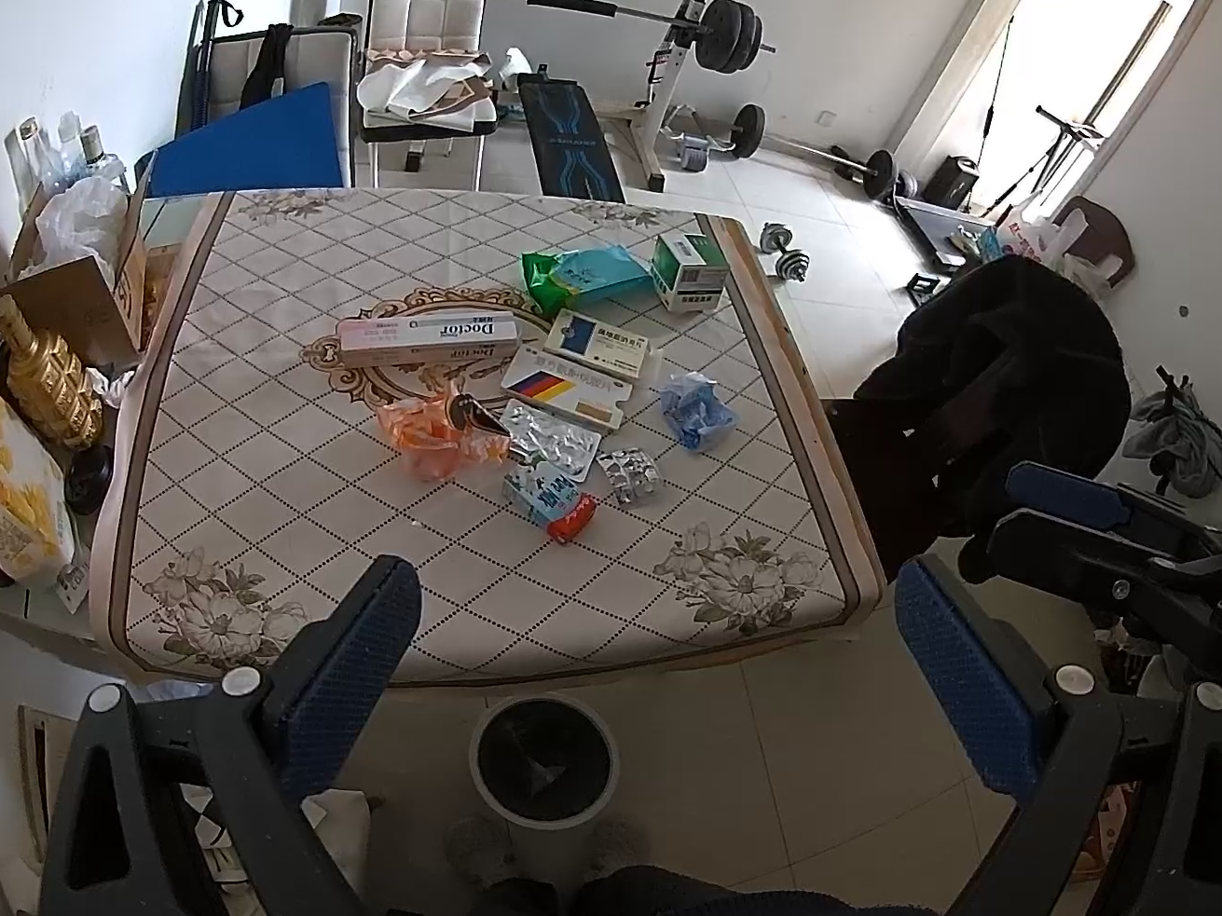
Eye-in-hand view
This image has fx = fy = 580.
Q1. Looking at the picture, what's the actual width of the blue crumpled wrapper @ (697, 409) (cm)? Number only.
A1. 7.5

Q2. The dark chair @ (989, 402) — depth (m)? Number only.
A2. 1.086

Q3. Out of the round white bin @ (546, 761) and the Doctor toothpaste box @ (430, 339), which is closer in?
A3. Doctor toothpaste box

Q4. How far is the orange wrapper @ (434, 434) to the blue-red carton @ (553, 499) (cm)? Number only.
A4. 13.5

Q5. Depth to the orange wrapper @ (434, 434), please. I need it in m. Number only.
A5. 0.535

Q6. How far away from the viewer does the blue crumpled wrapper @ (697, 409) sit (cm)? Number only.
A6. 70.1

